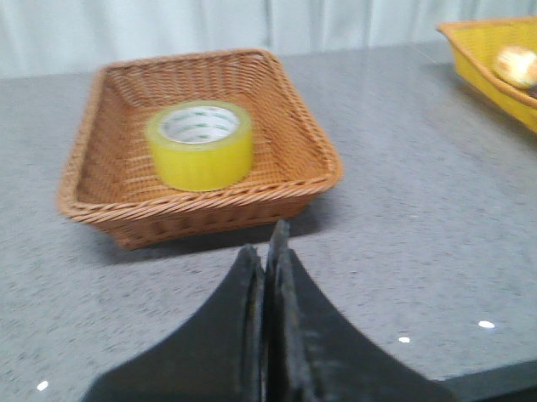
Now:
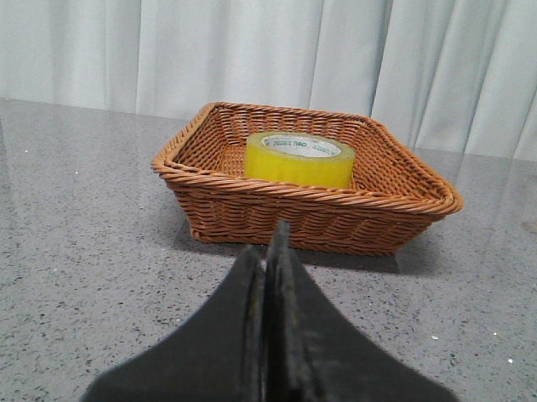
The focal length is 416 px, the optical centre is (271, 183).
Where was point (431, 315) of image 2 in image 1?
[326, 273]
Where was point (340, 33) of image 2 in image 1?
out of view
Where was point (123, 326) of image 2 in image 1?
[80, 363]
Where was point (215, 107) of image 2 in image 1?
[107, 72]
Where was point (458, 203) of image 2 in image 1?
[338, 175]
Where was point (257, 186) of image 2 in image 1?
[162, 209]
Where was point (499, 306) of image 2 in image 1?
[381, 246]
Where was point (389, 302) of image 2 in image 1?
hidden
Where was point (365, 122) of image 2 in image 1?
[264, 57]
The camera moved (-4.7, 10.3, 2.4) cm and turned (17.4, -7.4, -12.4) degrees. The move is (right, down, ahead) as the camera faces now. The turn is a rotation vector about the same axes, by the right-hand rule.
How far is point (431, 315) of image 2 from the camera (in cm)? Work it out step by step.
In image 1: (326, 273)
Lens distortion: small
With the camera's turn undone = (326, 273) rotated by (-17.4, 7.4, 12.4) degrees = (354, 441)
Parallax in y = 441 - 315 = 126 px
Pixels from centre = 441 - 183 = 258 px
Depth = (focal length · move down - pixels from centre · move ahead) / parallax = (416 · 10.3 - 258 · 2.4) / 126 = (4284.8 - 619.2) / 126 = 3665.6 / 126 = 29.1 cm
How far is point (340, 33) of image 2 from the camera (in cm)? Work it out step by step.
In image 1: out of view, so can't triangulate
Depth by eye ≈ 72.4 cm
